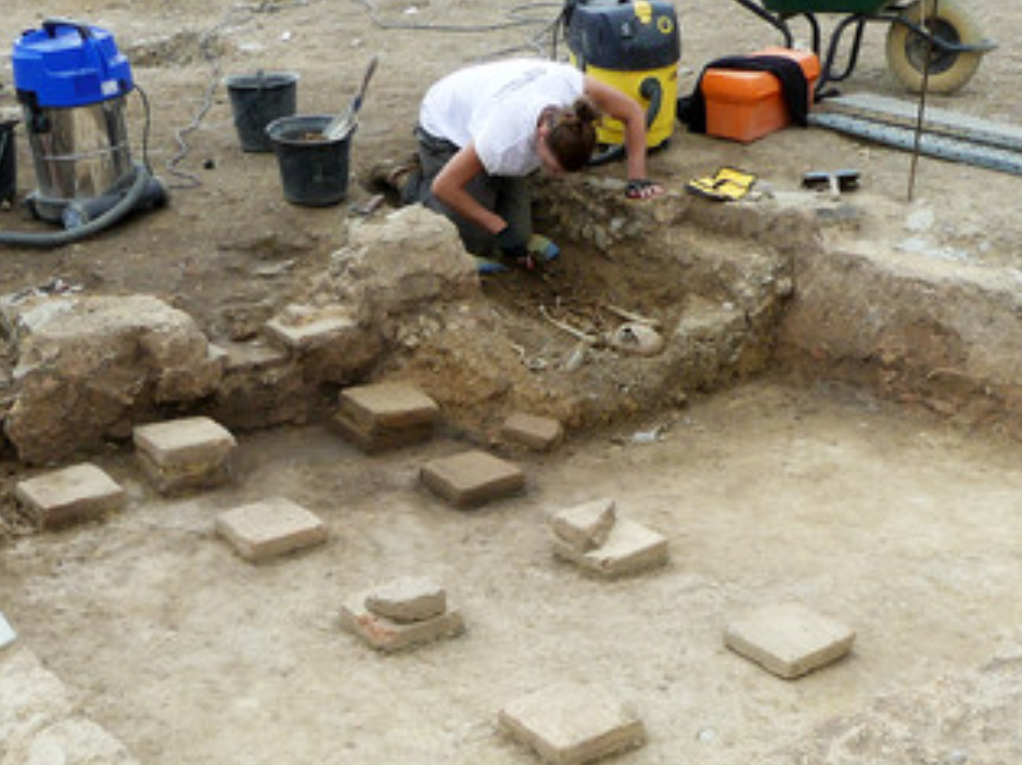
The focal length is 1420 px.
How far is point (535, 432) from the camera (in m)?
5.703
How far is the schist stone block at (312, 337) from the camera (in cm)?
573.8
